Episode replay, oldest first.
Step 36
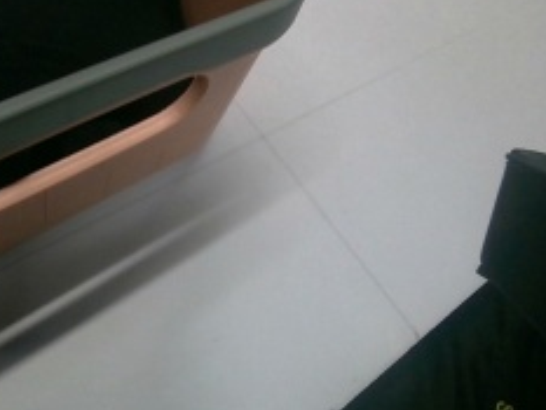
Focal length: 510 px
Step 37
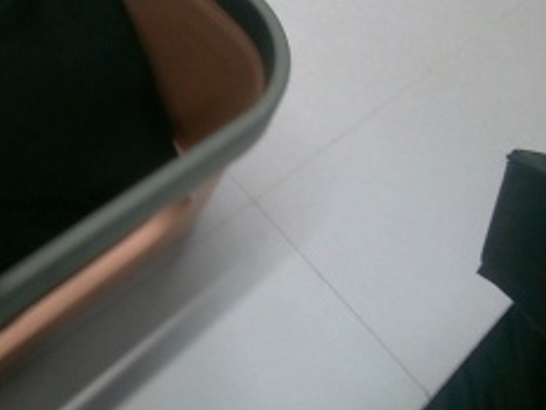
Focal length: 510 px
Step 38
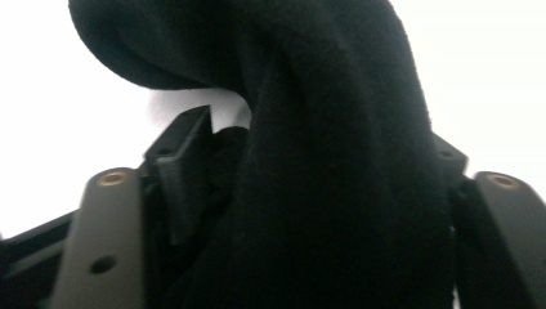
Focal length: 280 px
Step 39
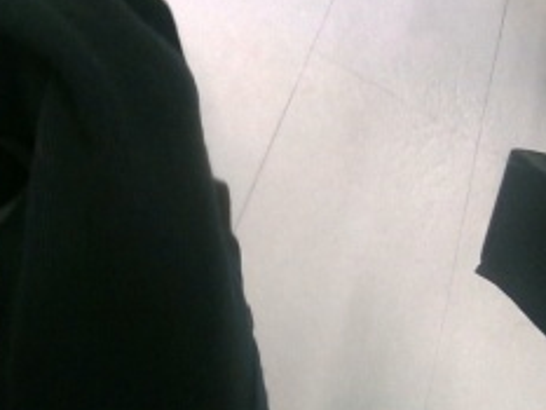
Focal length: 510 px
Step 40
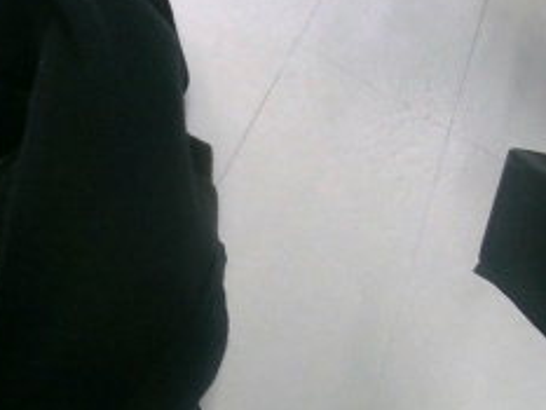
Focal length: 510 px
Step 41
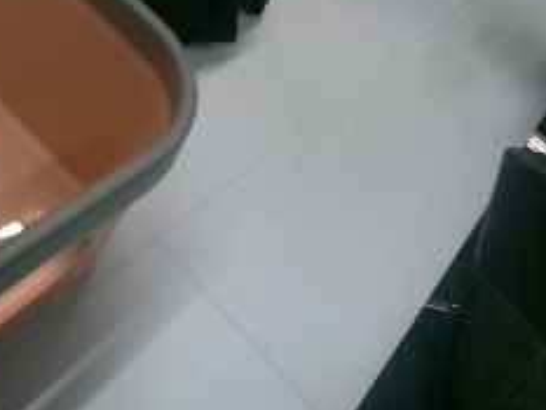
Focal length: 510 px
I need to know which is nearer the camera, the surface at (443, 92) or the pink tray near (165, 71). The pink tray near (165, 71).
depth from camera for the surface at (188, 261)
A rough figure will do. Approx. 213 millimetres.
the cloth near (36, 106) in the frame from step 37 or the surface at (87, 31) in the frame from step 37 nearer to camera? The cloth near (36, 106) in the frame from step 37.
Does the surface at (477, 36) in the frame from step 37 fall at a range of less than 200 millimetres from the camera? Nope.
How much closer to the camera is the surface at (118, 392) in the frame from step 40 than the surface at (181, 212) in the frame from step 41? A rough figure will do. 114 millimetres.
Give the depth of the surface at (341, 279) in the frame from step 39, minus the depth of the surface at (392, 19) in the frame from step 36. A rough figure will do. -99 millimetres.
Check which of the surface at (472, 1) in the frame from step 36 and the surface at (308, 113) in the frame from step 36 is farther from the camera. The surface at (472, 1) in the frame from step 36.
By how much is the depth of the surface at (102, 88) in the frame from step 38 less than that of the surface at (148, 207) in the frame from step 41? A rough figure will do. 91 millimetres.
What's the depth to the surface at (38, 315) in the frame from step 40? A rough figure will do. Approx. 106 millimetres.
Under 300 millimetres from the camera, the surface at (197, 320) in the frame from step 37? Yep.
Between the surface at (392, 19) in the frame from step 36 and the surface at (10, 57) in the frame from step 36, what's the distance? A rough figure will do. Approx. 234 millimetres.
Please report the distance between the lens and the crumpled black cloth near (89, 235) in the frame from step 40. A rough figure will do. Approx. 113 millimetres.
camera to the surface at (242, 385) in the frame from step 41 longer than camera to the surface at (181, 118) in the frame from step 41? Yep.
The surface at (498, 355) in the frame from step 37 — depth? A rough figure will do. Approx. 230 millimetres.
